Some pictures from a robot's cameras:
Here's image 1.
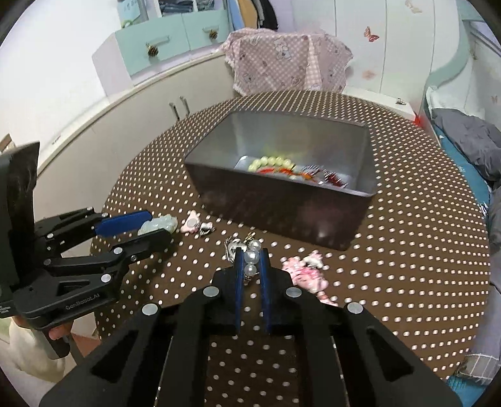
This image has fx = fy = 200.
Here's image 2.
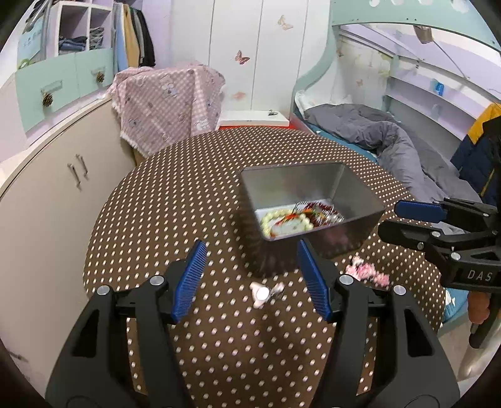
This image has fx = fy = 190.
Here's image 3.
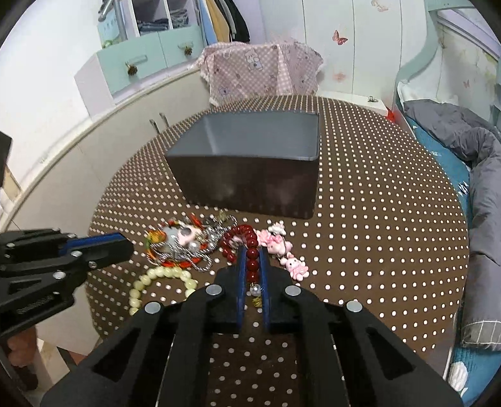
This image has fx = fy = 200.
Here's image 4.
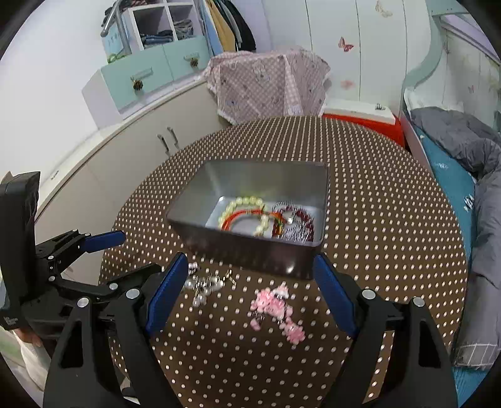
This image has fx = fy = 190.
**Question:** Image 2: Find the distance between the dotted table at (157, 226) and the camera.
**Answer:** roughly 0.21 m

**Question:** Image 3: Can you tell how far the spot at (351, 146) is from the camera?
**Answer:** roughly 0.25 m

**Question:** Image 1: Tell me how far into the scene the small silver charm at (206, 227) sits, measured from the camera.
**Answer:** roughly 0.18 m

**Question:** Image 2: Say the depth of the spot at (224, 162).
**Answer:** roughly 0.33 m

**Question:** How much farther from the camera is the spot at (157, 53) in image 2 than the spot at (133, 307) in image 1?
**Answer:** 0.93 m

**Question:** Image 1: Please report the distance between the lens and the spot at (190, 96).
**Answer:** roughly 0.78 m

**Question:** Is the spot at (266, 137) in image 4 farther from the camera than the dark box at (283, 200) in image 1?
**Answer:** yes

